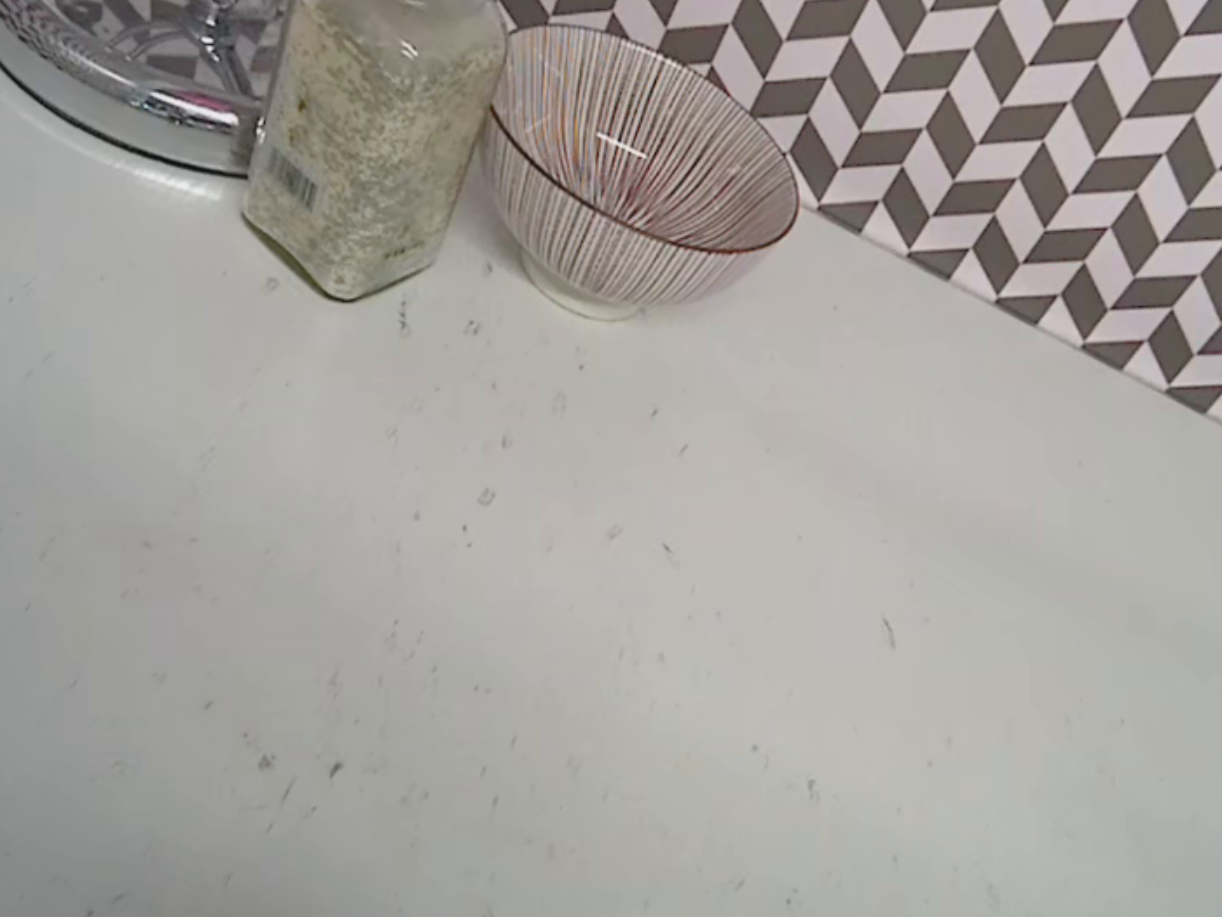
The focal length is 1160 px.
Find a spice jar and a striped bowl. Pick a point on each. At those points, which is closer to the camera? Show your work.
Spice jar: pixel (393, 27), depth ≈ 31.3 cm
Striped bowl: pixel (638, 180), depth ≈ 44.1 cm
Compare the depths: 31.3 < 44.1
Closer to the camera: spice jar
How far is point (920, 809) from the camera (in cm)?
32.6
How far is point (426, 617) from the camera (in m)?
0.30
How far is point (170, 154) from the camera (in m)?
0.37
